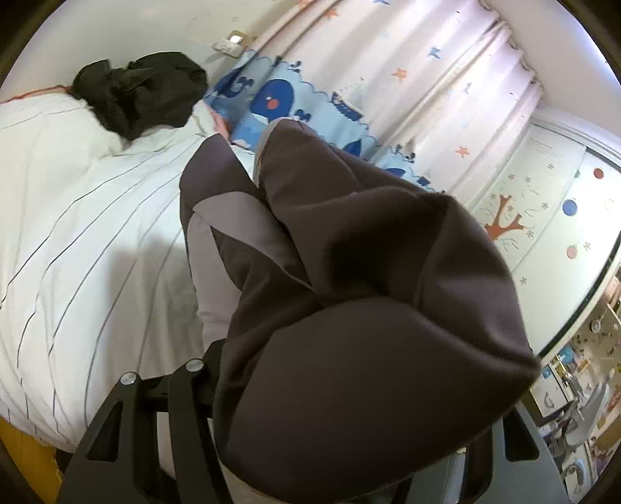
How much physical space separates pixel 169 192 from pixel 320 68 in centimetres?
94.7

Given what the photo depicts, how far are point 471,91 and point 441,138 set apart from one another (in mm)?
433

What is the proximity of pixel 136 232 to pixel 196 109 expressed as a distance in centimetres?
73.8

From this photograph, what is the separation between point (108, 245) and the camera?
9.28 inches

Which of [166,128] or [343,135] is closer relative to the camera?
[166,128]

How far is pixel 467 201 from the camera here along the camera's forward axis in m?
1.449

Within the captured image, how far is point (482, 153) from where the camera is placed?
1.213 metres

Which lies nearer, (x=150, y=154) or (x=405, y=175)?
(x=150, y=154)

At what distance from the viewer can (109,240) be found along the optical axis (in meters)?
0.245

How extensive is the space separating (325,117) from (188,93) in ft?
2.184

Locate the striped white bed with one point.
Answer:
[78, 233]

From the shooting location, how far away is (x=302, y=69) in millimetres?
842

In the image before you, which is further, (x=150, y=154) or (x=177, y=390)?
(x=150, y=154)

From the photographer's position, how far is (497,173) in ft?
4.474

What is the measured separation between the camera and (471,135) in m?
1.121

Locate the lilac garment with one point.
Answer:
(349,310)

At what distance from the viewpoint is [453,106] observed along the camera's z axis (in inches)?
38.99

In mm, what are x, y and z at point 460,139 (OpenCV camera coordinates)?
(931, -749, 1132)

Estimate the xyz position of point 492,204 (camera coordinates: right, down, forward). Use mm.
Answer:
(1395, -424, 1415)
